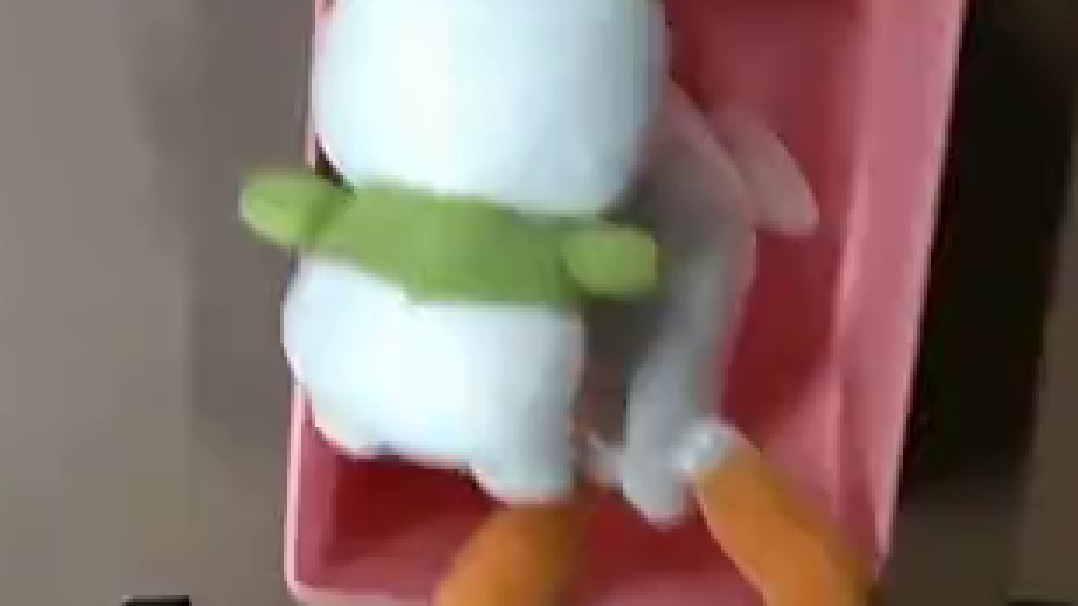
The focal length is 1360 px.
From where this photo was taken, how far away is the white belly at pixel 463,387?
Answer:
47.0cm.
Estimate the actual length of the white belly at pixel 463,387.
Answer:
10.5cm.
